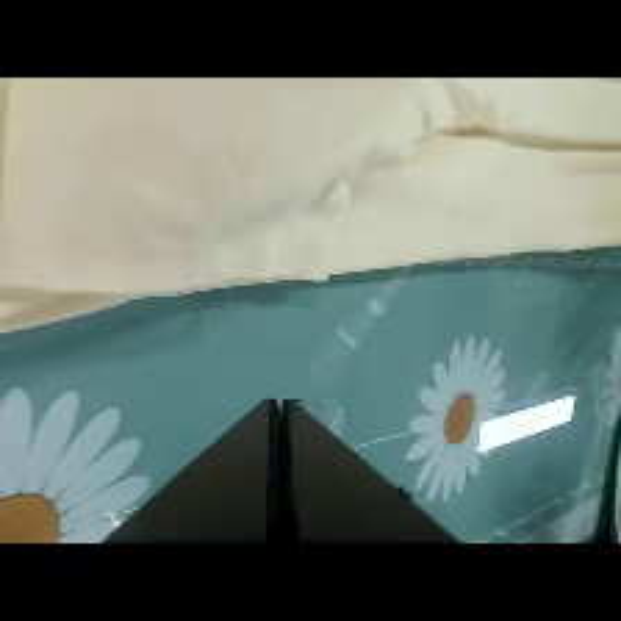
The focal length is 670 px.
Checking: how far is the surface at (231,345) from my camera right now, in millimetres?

321 millimetres

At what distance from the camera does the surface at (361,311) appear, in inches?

15.0 inches

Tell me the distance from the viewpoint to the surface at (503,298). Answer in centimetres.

48.6 centimetres

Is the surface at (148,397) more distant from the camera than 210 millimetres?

yes

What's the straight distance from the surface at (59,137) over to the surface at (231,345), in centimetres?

12.3 centimetres

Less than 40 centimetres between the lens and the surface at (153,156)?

yes

